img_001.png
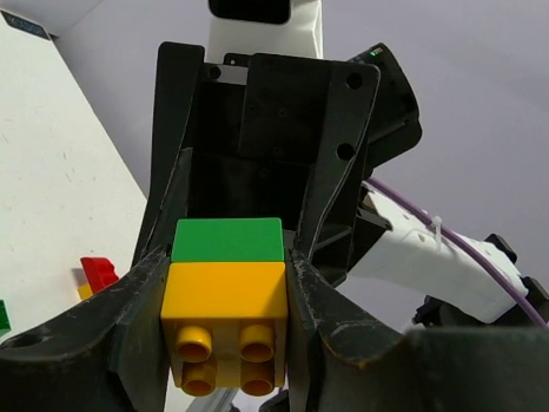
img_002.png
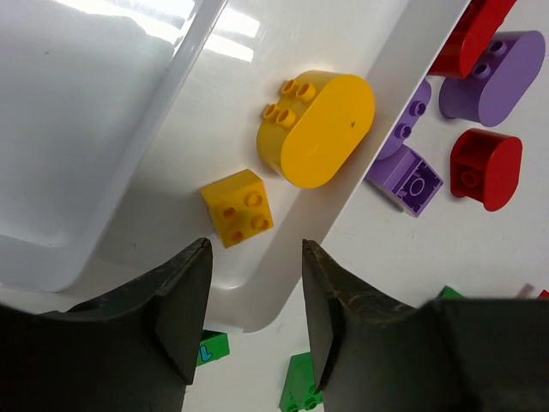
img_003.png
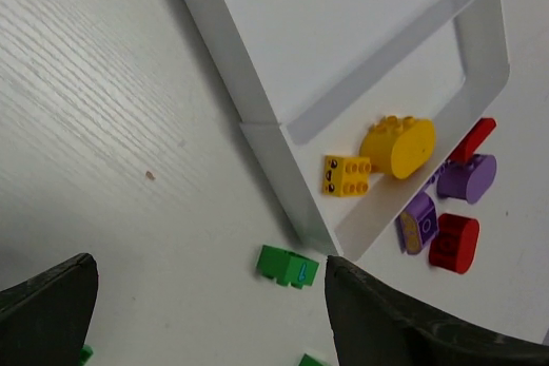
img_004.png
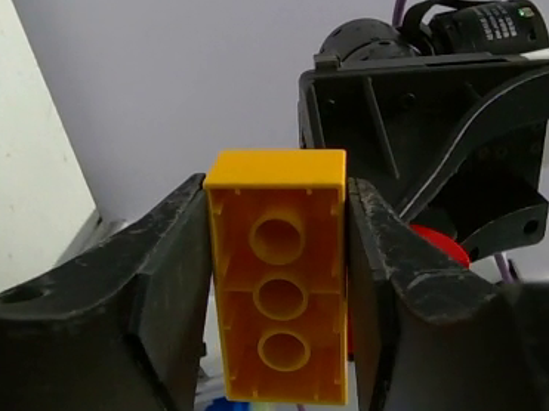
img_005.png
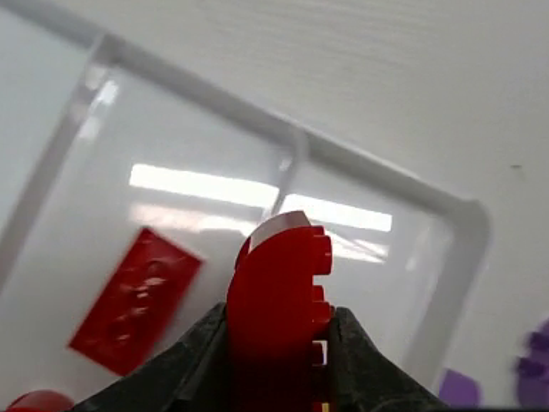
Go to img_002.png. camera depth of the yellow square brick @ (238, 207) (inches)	7
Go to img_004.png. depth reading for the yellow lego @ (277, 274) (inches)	5
